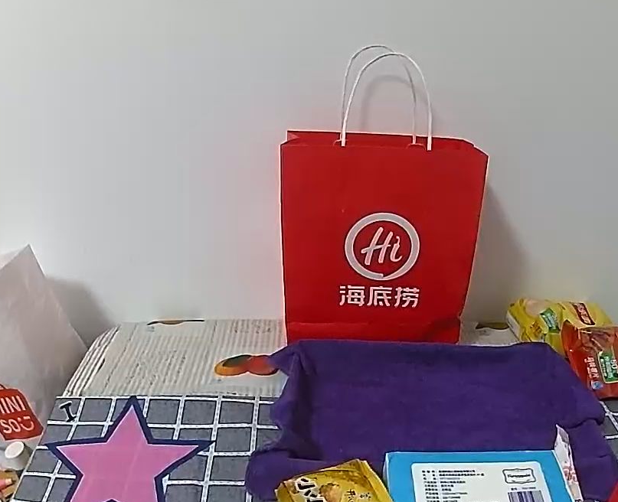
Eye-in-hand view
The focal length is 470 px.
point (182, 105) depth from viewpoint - 587 millimetres
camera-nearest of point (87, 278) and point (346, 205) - Point (346, 205)
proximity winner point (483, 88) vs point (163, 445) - Point (163, 445)
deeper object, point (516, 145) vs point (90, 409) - Point (516, 145)
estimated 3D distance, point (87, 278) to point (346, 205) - 412 millimetres
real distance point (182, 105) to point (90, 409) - 391 millimetres
